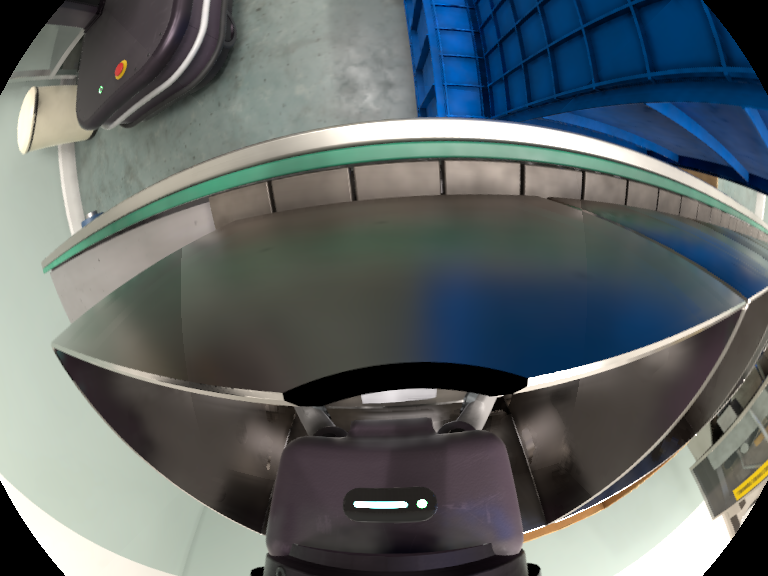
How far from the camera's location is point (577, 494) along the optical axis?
2.36 inches

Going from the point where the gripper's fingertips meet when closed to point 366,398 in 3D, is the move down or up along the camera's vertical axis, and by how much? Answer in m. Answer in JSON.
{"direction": "down", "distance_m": 0.058}

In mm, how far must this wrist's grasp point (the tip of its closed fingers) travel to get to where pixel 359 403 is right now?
81

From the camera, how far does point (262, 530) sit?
8.3 centimetres

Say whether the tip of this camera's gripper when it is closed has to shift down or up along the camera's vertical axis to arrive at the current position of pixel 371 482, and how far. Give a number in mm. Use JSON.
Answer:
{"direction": "down", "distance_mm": 28}

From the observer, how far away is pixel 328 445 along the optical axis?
52 mm

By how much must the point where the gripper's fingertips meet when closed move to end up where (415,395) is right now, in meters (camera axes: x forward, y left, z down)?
(0.035, -0.016, 0.055)

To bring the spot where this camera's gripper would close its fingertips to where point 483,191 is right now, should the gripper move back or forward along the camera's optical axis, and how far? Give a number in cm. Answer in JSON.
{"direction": "back", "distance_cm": 1.7}

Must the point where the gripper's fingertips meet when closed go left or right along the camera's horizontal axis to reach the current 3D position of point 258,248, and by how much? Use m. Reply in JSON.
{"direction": "left", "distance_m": 0.032}

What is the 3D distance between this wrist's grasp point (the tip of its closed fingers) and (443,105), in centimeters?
36.3

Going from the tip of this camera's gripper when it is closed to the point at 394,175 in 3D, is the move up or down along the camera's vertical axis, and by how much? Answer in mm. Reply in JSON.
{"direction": "up", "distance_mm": 60}

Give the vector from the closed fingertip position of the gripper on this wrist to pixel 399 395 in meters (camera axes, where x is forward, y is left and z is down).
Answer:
(0.035, -0.006, 0.055)

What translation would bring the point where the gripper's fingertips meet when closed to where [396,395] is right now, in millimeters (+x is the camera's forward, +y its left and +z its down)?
(35, -4, 55)

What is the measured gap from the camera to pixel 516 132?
3.47 inches

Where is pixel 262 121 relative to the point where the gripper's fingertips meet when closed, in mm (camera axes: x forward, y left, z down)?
(398, 316, -440)

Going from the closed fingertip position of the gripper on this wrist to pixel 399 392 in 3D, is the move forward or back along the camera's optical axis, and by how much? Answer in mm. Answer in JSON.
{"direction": "forward", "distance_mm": 33}

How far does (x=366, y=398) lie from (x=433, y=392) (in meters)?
0.043

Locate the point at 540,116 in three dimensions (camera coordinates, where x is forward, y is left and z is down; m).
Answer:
(0.195, -0.165, -0.181)
